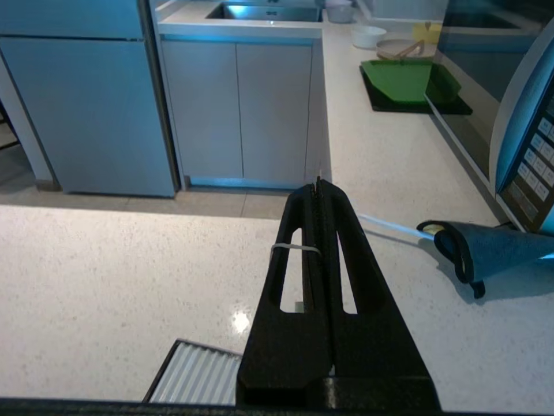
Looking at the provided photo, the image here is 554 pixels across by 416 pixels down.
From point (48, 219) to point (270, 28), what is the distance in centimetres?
105.7

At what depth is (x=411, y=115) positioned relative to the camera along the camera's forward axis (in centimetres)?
76.1

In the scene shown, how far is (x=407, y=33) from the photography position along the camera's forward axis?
117.4cm

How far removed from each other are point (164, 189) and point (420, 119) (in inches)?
48.75

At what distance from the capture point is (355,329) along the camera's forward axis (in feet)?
0.245

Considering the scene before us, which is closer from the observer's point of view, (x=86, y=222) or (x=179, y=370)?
(x=179, y=370)

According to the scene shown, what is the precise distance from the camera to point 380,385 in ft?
0.208

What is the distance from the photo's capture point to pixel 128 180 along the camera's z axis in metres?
1.688

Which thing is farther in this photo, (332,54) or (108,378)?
(332,54)

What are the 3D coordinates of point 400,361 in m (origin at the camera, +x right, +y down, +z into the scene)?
(0.023, 0.029, 0.068)

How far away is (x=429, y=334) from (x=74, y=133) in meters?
1.626

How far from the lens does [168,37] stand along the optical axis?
1.357 meters

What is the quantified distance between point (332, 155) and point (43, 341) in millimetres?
482

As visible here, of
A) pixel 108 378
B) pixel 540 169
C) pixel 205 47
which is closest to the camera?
pixel 108 378

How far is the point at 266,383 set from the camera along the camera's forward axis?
0.215ft

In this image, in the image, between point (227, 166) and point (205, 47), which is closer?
point (205, 47)

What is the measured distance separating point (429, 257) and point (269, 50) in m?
1.108

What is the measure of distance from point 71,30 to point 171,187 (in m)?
0.693

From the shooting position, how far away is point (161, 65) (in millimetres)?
1418

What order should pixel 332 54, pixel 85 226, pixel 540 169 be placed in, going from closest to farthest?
1. pixel 540 169
2. pixel 85 226
3. pixel 332 54

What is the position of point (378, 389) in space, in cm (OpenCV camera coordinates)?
(1.7, 3.1, 6.3)

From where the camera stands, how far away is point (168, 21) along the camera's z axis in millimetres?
1363

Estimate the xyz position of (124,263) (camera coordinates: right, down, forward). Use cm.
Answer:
(-18.4, 6.7, 45.2)
